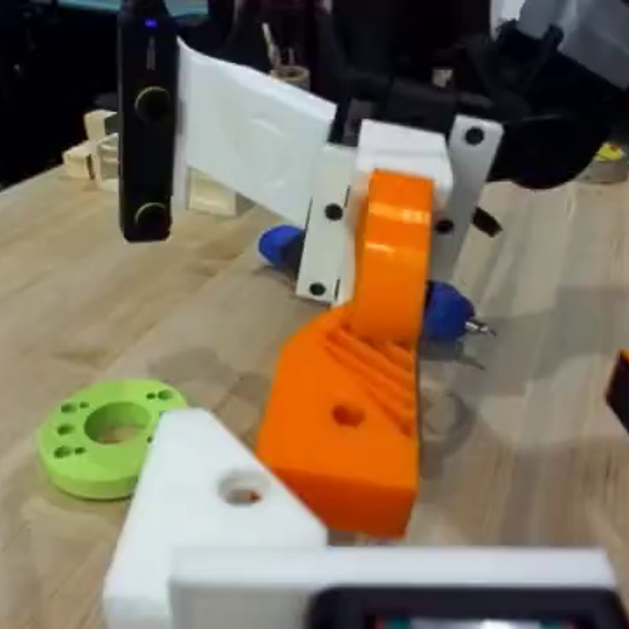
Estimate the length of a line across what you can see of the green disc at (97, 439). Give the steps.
Physical size ≈ 8.3 cm
Endpoints: (65, 492), (135, 379)
Size in pixels = √((135 − 65)² + (492 − 379)²) = 133 px
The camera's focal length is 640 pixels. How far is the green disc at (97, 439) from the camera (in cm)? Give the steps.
Distance from the camera = focal length × physical size / size in pixels = 640 × 8.3 / 133 = 39.9 cm
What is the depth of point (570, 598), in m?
0.097
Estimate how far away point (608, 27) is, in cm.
26.7
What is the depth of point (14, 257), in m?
0.586
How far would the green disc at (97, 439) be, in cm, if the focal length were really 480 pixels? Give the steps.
Distance from the camera = focal length × physical size / size in pixels = 480 × 8.3 / 133 = 30.0 cm
